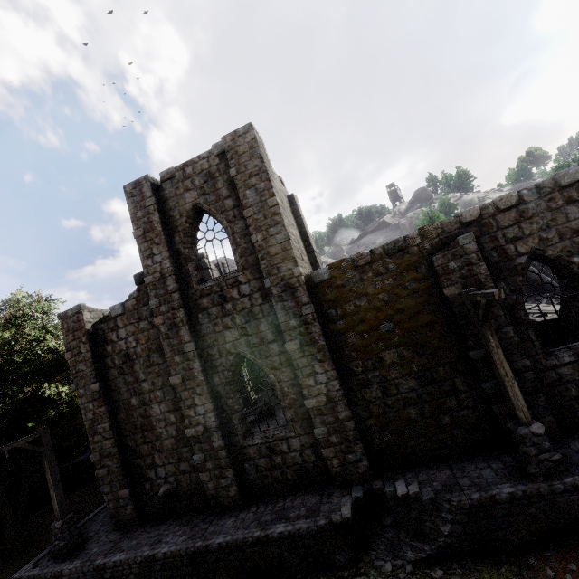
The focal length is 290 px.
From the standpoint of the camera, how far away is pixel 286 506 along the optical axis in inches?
370

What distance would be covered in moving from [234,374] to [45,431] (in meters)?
8.34

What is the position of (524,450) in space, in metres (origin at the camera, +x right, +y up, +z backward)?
(5.71, -3.90, -7.04)

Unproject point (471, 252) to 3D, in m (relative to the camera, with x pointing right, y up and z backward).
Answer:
(5.46, 1.10, -8.66)

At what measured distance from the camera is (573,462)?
282 inches

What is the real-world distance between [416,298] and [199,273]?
799 centimetres

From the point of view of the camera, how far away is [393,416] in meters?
9.34

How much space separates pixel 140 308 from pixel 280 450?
7.70 m

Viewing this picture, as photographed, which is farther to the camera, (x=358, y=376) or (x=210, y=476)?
(x=210, y=476)

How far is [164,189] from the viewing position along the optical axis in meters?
11.8

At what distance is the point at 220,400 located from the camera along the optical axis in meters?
10.8

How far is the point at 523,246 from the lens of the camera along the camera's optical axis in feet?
28.3

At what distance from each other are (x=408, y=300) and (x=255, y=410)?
1393 cm

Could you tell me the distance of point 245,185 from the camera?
10.6 metres

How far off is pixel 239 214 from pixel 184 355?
569 centimetres

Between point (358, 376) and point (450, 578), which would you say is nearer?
point (450, 578)

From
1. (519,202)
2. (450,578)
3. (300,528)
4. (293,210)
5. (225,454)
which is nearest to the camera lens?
(450,578)

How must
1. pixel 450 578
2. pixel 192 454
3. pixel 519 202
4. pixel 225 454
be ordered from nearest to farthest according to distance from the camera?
pixel 450 578 → pixel 519 202 → pixel 225 454 → pixel 192 454

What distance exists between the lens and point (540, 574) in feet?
20.2

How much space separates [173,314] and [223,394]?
3.57 metres

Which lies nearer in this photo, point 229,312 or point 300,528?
point 300,528

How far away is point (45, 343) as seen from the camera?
14.3 metres

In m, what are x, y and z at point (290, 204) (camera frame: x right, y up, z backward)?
(0.07, 4.54, -15.36)
